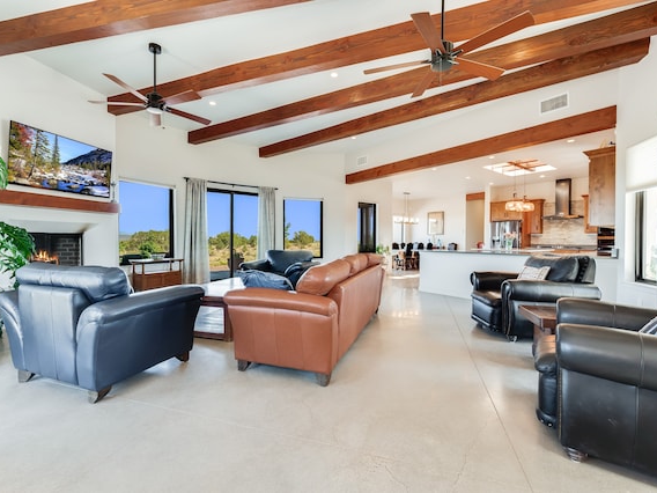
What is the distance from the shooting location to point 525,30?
3686mm

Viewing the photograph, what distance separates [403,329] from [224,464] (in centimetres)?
289

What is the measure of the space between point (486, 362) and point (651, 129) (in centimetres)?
313

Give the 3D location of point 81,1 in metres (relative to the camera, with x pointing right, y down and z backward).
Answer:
(-2.27, -2.25, -2.98)

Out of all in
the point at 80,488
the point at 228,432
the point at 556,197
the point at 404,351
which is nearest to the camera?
the point at 80,488

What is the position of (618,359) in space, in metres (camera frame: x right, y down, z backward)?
(1.33, 0.52, -1.56)

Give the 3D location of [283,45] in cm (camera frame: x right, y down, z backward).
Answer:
(-51, -229, -376)

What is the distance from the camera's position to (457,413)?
2.16m

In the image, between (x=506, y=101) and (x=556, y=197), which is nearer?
(x=506, y=101)

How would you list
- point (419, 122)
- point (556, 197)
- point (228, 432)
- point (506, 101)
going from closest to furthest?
point (228, 432)
point (506, 101)
point (419, 122)
point (556, 197)

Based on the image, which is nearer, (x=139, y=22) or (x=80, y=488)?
(x=80, y=488)

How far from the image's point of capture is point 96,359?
2.16m

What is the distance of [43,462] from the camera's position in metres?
1.62

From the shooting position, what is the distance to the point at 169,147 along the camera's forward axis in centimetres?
629

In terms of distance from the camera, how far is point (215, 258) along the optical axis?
7.33 m

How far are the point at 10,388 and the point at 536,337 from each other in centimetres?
422

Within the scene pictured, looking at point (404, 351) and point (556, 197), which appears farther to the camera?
point (556, 197)

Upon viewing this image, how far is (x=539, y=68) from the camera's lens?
4563 millimetres

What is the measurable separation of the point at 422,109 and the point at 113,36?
4355 mm

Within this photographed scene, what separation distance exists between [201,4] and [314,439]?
331 centimetres

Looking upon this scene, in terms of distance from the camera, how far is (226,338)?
141 inches

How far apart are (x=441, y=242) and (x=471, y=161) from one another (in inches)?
222

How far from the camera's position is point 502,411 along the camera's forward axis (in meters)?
2.20
